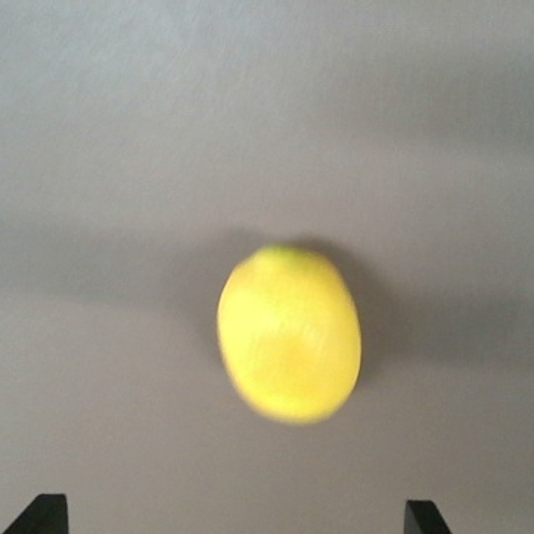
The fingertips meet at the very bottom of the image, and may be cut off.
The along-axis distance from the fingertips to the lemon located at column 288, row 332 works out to 8.4cm.
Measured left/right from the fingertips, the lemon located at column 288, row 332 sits 1.7cm right.
